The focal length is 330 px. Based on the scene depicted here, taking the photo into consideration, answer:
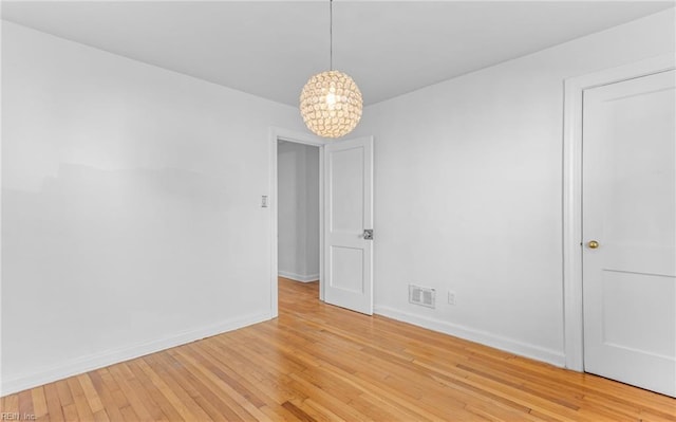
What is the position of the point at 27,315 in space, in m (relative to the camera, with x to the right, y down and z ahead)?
(-2.12, 0.72, 2.26)

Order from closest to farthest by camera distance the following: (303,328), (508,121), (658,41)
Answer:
(658,41) < (508,121) < (303,328)

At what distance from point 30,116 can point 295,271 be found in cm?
420

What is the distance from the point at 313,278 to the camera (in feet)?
19.0

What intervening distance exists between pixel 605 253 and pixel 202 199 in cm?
334

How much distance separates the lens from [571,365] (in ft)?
8.13

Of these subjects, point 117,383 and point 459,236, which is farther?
point 459,236

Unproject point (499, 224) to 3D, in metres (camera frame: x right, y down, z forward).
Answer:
(1.41, 0.12, 2.89)

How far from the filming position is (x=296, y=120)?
397cm

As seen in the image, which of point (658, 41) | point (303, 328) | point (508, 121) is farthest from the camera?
point (303, 328)

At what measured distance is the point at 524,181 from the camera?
273 cm

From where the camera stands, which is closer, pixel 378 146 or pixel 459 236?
pixel 459 236

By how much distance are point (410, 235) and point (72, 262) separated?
295 cm

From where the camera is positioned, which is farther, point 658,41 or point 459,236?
point 459,236

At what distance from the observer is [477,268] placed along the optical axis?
303cm

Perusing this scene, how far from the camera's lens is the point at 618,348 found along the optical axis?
2.32 meters

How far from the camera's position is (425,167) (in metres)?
3.41

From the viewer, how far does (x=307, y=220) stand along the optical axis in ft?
18.9

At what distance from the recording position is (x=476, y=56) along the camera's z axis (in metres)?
2.73

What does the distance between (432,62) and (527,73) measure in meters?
0.77

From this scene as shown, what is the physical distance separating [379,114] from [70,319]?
341 cm

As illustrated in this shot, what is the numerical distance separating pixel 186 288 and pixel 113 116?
158 centimetres

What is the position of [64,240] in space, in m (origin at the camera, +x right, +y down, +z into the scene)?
(-2.00, 0.22, 2.42)
